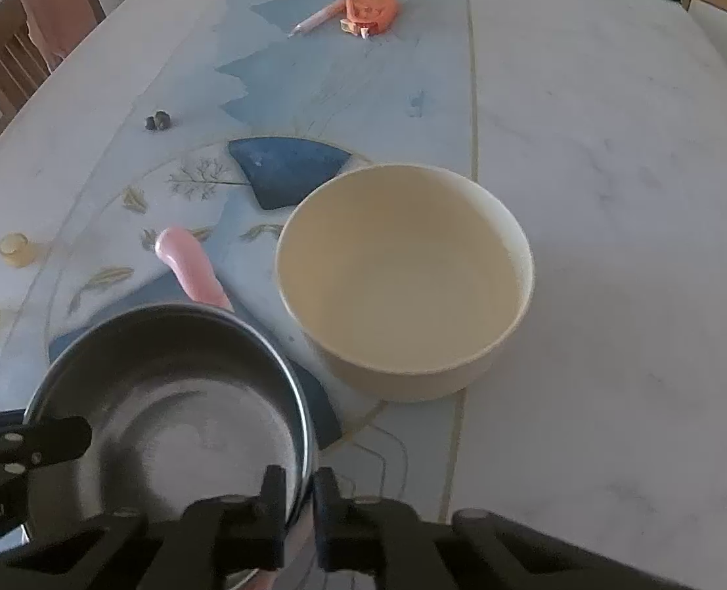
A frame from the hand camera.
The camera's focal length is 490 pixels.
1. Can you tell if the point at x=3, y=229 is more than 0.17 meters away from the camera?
yes
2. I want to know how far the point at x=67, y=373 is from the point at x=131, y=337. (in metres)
My estimate is 0.030 meters.
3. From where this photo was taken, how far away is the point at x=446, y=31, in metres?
The camera is 0.416 meters from the point at x=446, y=31.
